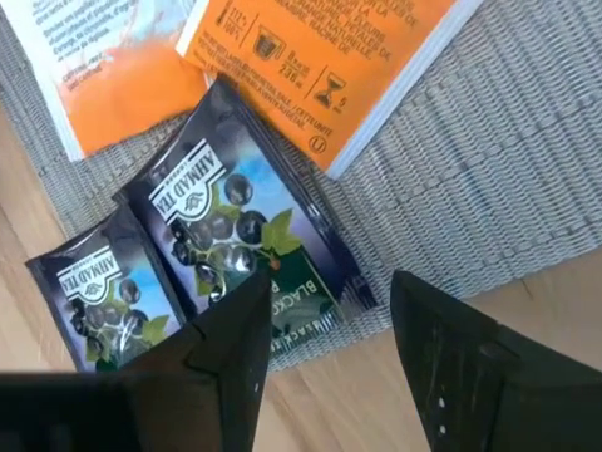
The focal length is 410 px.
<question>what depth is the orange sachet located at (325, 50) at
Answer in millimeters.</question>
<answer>101 millimeters</answer>
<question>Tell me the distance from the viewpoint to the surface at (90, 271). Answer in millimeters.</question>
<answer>144 millimeters</answer>
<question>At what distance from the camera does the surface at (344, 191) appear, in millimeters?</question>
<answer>109 millimeters</answer>
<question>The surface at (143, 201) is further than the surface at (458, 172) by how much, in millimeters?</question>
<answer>33 millimeters</answer>
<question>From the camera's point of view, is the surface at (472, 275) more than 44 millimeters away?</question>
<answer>yes</answer>
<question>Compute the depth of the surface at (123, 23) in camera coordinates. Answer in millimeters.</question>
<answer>118 millimeters</answer>
